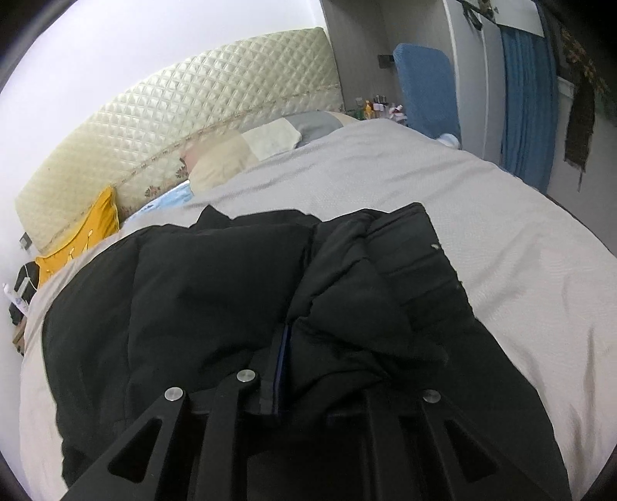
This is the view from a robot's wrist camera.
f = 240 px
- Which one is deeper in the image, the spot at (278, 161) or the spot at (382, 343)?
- That would be the spot at (278, 161).
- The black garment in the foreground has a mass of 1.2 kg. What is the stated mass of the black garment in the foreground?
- 1.2 kg
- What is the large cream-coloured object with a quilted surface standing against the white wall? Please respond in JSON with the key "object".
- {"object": "headboard"}
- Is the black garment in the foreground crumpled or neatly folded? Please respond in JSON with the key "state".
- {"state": "crumpled"}
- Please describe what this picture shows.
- The picture shows a bedroom in which a black garment lies on a bed with a pale sheet, with dark gripper parts visible at the bottom of the view.
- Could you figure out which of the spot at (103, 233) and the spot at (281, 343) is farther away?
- Probably the spot at (103, 233).
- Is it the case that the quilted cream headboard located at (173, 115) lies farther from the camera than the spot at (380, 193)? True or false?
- true
